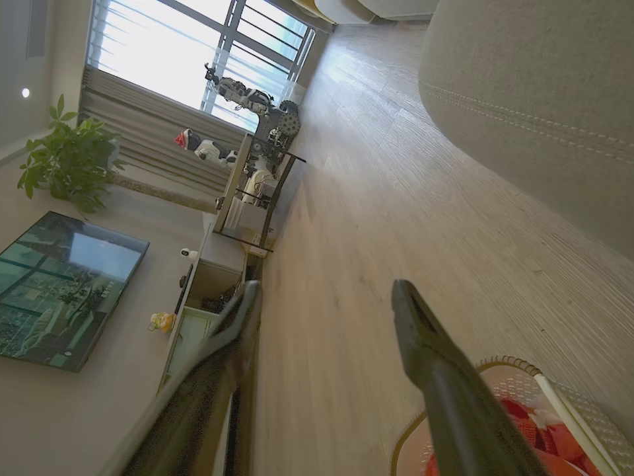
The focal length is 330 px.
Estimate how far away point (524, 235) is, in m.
0.583
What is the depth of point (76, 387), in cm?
178.3
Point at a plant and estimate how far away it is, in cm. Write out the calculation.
Position in the image: (70, 158)
Edges: (52, 196), (102, 120)
Size in pixels = √((102 - 52)² + (196 - 120)²) = 91 px
Physical size ≈ 83.4 cm
Depth = focal length × physical size / size in pixels = 330 × 83.4 / 91 = 302.4 cm
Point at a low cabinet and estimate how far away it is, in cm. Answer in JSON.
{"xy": [212, 272], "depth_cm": 236.0}
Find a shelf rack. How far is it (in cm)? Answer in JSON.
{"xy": [259, 178], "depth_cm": 310.3}
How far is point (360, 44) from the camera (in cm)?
200.3
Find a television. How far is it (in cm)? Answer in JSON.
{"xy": [34, 291], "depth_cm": 210.3}
